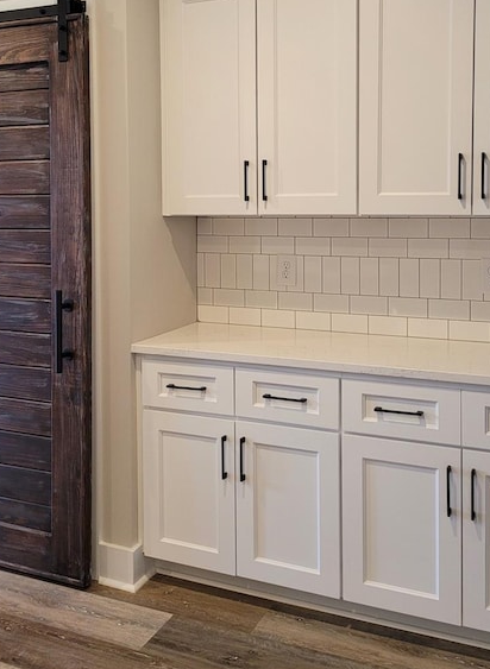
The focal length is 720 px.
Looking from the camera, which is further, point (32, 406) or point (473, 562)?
point (32, 406)

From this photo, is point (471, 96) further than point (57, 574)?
No

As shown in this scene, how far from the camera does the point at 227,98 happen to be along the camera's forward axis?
111 inches

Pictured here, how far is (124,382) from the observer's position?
2.85m

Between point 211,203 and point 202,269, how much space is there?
0.47m

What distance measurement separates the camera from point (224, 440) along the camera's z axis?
2747mm

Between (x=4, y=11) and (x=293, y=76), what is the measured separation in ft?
3.84

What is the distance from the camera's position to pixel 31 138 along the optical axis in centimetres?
278

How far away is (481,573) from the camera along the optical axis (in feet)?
7.93

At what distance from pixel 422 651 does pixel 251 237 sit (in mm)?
1724

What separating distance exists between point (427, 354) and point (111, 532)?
142 centimetres

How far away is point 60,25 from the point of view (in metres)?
2.63

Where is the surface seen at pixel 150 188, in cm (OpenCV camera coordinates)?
(-38, -59, 288)

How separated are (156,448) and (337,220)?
47.1 inches

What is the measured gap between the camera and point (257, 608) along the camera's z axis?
110 inches

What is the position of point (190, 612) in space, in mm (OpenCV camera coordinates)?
(-200, 1016, 2763)

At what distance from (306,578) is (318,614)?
0.54 feet

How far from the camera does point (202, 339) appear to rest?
2910mm

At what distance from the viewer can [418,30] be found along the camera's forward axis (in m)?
2.50

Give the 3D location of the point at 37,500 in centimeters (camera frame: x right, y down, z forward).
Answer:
(-84, 67, 297)

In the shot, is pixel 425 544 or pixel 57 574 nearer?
pixel 425 544
